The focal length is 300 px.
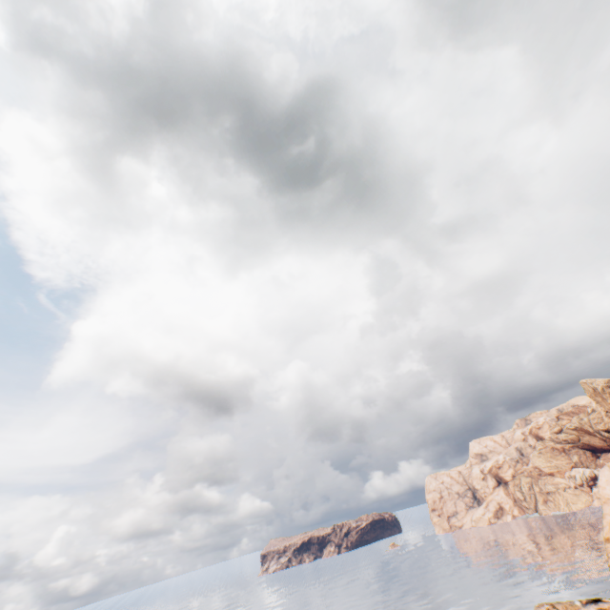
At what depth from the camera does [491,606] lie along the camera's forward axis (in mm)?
65938

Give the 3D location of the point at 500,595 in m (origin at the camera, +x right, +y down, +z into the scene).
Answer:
(45.11, 66.85, 70.25)

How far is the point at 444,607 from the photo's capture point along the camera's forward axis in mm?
72000

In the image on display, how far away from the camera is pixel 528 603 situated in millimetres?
62688

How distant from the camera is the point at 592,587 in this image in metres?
61.9

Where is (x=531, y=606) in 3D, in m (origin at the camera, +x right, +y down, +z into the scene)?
(45.41, 60.52, 61.19)

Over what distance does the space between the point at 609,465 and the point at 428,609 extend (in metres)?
53.2

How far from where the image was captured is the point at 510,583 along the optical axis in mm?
75000

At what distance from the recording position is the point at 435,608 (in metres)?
72.9

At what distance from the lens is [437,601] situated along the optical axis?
7656 centimetres

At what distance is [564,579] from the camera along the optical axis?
69312 millimetres

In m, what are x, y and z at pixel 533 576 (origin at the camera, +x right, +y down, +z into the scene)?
(56.60, 67.24, 75.62)

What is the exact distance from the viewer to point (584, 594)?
60.2 m

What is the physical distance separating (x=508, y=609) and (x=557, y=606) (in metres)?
65.1
